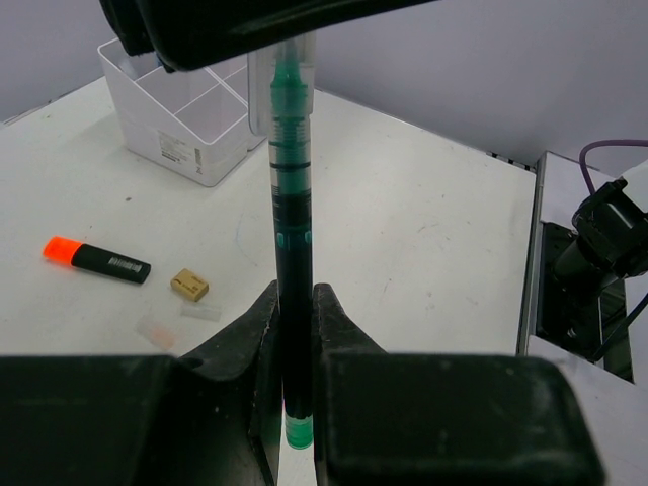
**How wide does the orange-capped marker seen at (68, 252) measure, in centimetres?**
Roughly 2.5 centimetres.

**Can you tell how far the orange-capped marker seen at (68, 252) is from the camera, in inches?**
Maybe 15.9 inches.

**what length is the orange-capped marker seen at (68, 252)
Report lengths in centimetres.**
10.9 centimetres or so.

